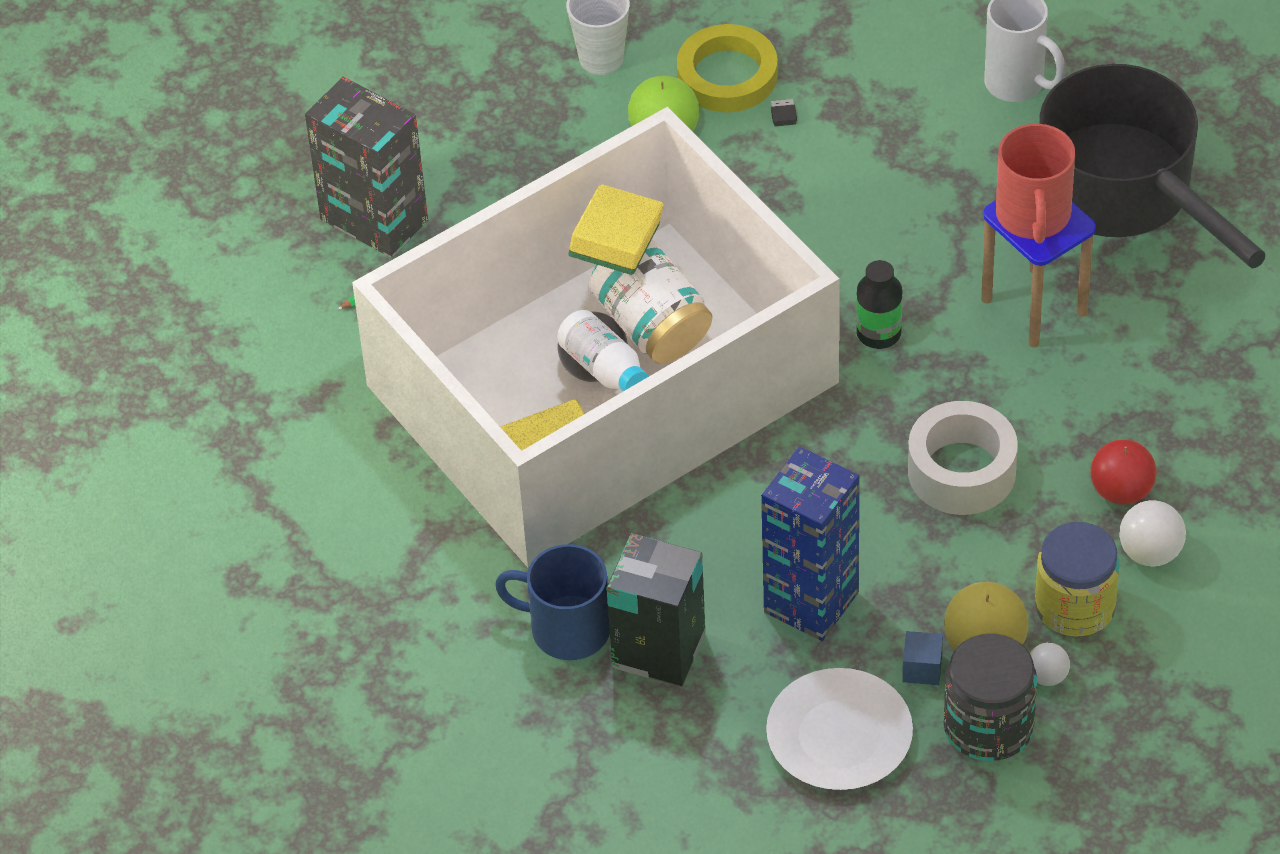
If I drew a straight line from the bottle @ x=879, y=306 to the mug @ x=1018, y=50, how long would it be?
Answer:
0.39 metres
Depth to the mug @ x=1018, y=50, please.
Answer:
4.55 metres
Give the depth of the spot at pixel x=558, y=362 relative to the camera.
Answer:
4.40 metres
what is distance of the bottle @ x=879, y=306 to the camera
Answer:
4.35 metres
Need depth of the ball @ x=1152, y=533 from the camera.
Answer:
4.17 metres
Please give distance of the ball @ x=1152, y=533 from the box @ x=656, y=609.
Answer:
0.52 metres
Compute the norm of the vector from the spot at pixel x=707, y=302 to the spot at pixel x=390, y=214.
Answer:
0.35 metres
